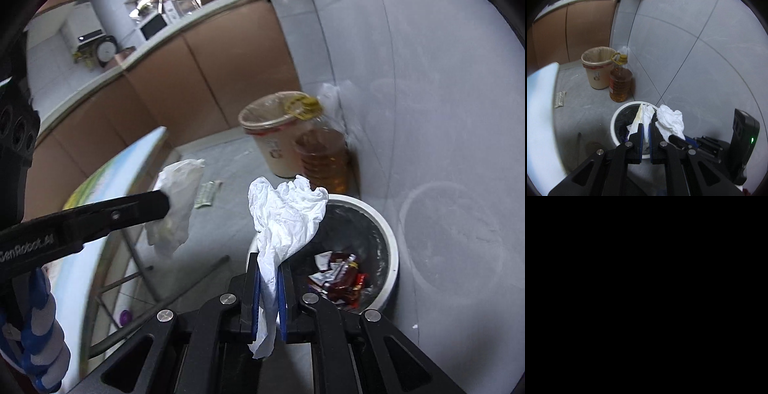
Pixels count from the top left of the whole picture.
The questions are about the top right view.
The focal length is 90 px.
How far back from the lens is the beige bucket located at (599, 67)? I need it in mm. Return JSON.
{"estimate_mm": 512}
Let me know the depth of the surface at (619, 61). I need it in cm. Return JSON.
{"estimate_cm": 46.8}
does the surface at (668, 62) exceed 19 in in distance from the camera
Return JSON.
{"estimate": false}
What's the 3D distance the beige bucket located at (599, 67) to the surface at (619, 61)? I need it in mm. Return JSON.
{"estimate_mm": 159}
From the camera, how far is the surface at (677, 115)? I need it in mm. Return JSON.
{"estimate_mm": 185}
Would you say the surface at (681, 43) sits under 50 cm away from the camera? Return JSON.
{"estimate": true}
